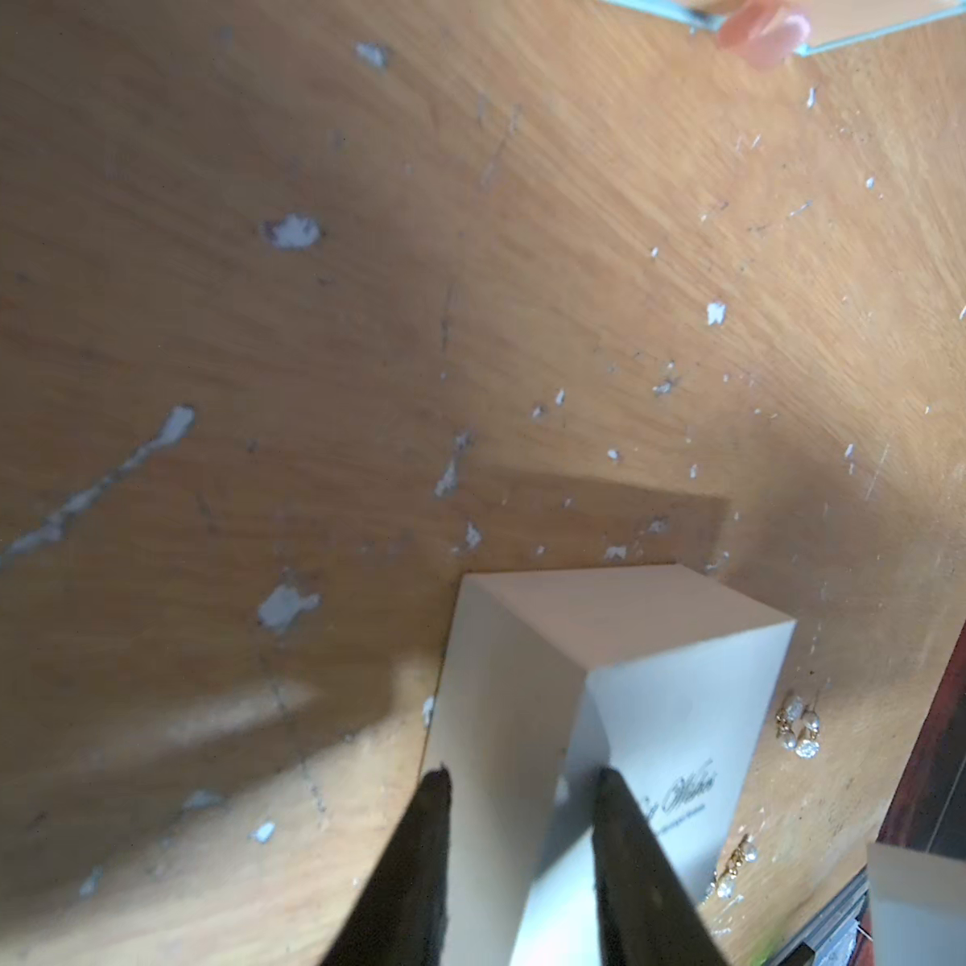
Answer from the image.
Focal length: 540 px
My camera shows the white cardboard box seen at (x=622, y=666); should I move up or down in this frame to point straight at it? up
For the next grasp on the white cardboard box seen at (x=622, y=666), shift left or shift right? right
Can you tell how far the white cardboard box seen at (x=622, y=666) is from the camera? 3.4 inches
